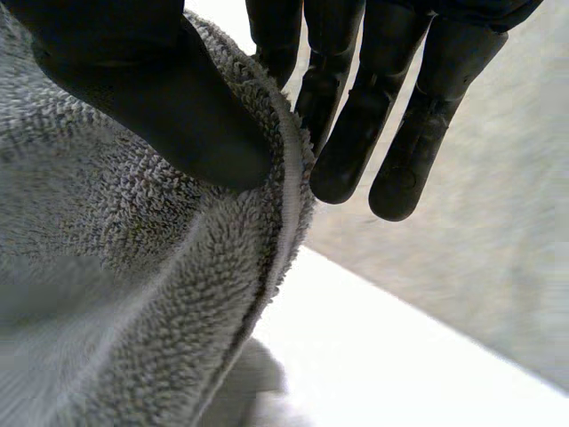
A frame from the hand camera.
Point (515,290) is it farther from camera than point (382,152)?
No.
What's the z-distance of point (338,219) from the camera? Measure in cm. Just the number.
65.8
Does point (402,287) lie farther from the camera than point (496,181)?
Yes.
Find the depth of point (465,189). Measure in cm. Just the number.
50.4
Distance of point (338,219) relative to point (496,181)? Measure in cm. Just the number.
26.8
what depth is point (487,78) at
Measure in cm. Just the number.
49.0
